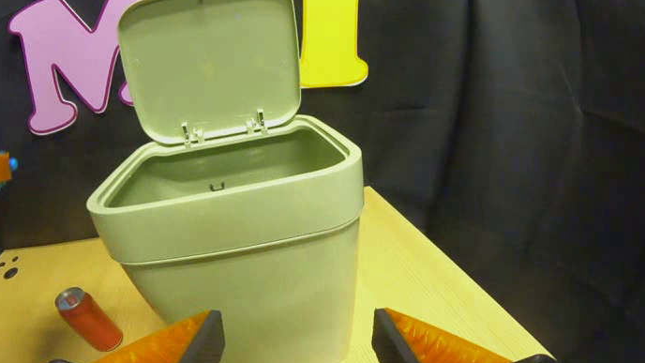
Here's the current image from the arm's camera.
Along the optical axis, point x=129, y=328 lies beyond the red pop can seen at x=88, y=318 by 82 mm.
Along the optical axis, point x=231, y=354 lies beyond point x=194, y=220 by 75 mm.
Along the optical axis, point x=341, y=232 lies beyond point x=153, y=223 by 46 mm.
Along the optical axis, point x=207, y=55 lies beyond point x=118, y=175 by 64 mm.
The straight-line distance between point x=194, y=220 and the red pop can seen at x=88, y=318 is 310 mm.
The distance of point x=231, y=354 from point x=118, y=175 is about 219 mm.
